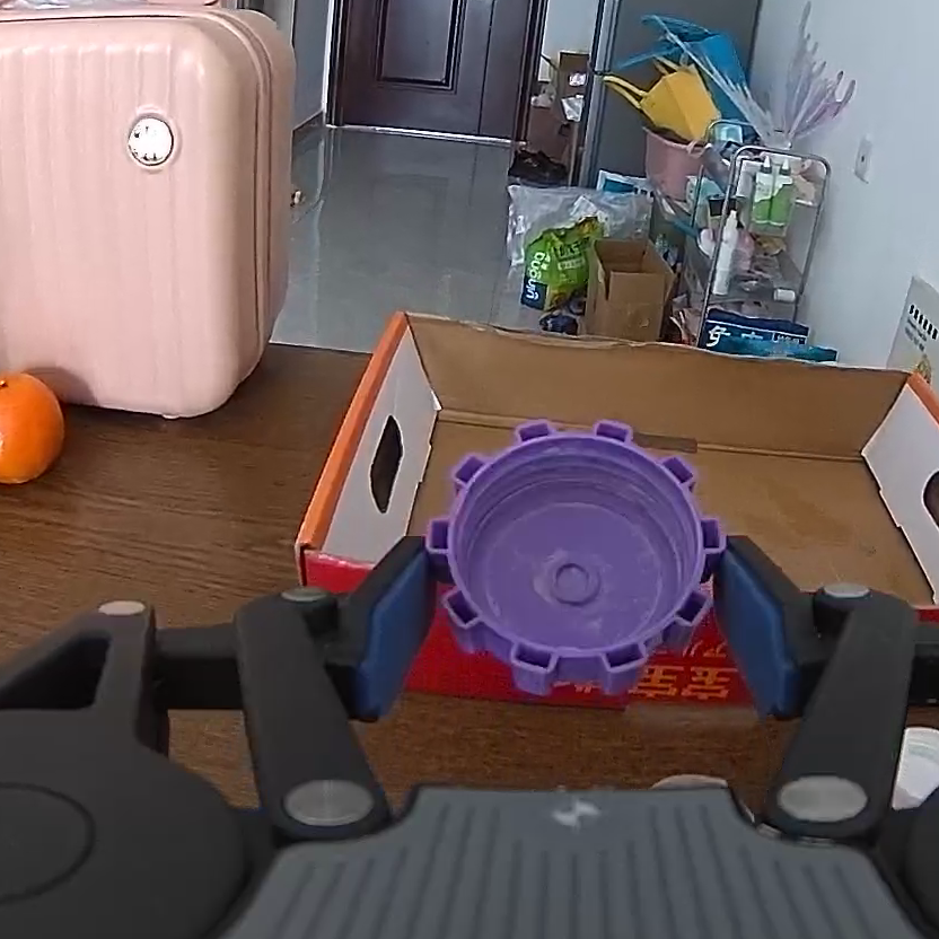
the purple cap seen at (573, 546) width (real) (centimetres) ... 4.7
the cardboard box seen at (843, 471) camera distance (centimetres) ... 52.8
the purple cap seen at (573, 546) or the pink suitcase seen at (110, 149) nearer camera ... purple cap
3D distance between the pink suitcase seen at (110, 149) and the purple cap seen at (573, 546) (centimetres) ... 36.3
